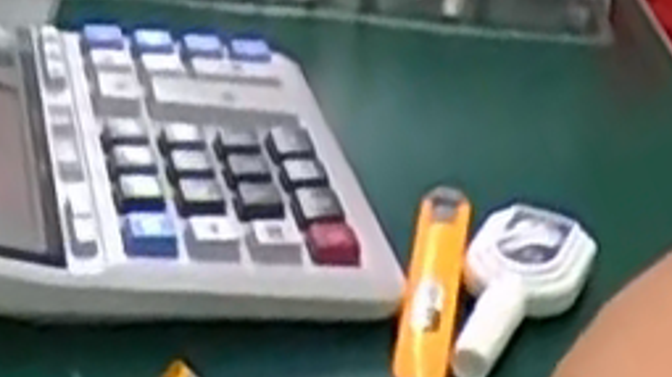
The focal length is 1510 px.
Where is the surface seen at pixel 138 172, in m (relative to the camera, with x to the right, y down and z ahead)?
(-0.066, -0.005, 0.503)

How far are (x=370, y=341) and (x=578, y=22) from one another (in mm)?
285

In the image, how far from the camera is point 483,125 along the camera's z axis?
2.357ft

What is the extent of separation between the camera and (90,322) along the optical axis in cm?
47.1

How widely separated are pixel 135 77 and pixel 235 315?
5.05 inches

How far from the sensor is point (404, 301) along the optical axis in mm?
488

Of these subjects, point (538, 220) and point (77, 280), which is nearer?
point (77, 280)

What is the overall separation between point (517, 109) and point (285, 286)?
0.271 metres

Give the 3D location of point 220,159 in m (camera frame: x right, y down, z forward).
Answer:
(-0.041, -0.010, 0.528)

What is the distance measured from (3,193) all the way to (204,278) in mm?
124

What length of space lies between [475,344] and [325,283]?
5.3 centimetres

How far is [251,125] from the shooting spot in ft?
1.818

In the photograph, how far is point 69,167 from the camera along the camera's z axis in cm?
51.0

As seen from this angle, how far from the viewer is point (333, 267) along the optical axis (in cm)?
48.6

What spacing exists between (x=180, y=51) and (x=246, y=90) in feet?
0.118

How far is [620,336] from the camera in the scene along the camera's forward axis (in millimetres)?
378

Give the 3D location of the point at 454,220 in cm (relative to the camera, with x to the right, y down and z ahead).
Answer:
(4.2, 1.1, 54.0)

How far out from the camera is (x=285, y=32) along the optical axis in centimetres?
72.0

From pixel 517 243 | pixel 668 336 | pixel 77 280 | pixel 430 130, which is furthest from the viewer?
pixel 430 130

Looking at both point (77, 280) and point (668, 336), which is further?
point (77, 280)

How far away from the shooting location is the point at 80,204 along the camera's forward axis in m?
0.489

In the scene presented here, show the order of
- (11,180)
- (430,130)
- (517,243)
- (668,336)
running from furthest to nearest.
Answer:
(430,130) → (11,180) → (517,243) → (668,336)
